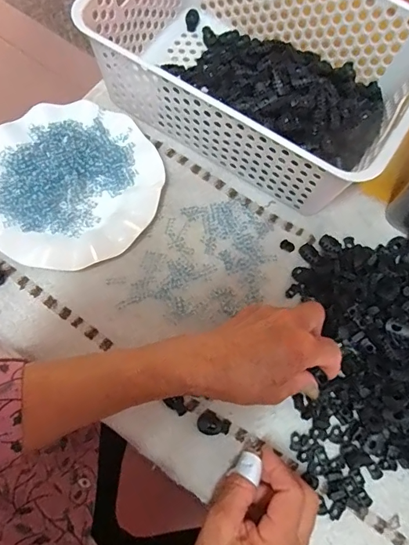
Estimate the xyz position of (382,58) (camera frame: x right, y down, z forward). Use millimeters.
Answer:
(191, -230, 446)

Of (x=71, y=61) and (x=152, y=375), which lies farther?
(x=71, y=61)

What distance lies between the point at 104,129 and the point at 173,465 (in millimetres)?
341

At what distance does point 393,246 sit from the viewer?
1.441 ft

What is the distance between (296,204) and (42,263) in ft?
0.851

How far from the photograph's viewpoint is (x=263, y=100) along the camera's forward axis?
1.410 ft

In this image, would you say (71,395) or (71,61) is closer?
(71,395)

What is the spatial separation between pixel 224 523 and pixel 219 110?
0.329 meters

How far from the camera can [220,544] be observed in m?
0.311

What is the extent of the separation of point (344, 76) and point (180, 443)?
16.10 inches

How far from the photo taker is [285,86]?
44.0 cm

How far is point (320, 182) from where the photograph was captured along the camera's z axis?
1.218ft

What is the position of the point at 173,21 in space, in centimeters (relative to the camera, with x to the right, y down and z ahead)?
(-3.8, -30.9, 50.2)

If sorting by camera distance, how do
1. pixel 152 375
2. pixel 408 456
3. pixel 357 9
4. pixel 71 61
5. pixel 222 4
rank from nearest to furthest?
pixel 152 375, pixel 408 456, pixel 357 9, pixel 222 4, pixel 71 61

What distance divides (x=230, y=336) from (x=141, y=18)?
368 mm

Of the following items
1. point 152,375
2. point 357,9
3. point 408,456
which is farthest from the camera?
point 357,9

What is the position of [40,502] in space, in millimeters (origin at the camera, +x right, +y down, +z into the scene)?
(-151, 211, 389)

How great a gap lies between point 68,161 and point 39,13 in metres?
1.009

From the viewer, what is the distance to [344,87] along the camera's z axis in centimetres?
44.1

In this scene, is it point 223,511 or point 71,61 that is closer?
point 223,511

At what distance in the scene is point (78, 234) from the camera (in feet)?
1.376

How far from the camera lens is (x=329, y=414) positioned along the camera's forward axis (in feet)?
1.272

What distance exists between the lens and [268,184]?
1.417 ft
